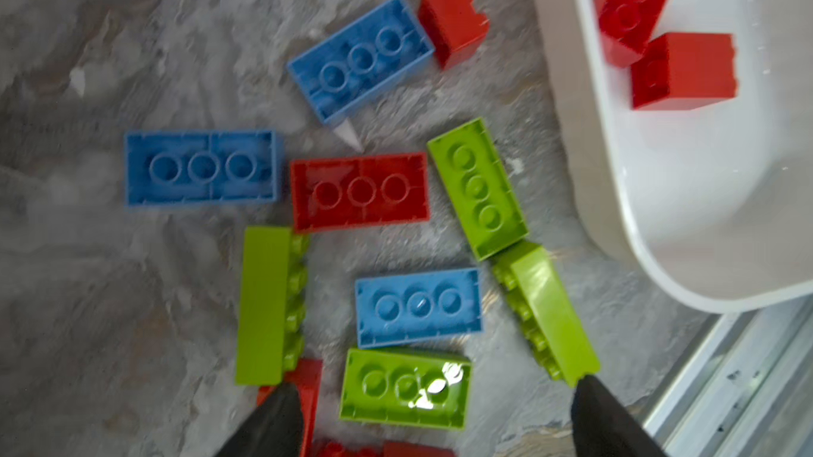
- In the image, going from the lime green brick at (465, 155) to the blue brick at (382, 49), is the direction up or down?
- Up.
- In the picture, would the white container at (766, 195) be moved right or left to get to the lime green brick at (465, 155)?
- Left.
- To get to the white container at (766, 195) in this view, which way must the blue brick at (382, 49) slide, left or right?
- Right.
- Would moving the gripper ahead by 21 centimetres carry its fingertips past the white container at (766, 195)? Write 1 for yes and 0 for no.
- 1
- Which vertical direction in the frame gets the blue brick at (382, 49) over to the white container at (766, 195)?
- Down.
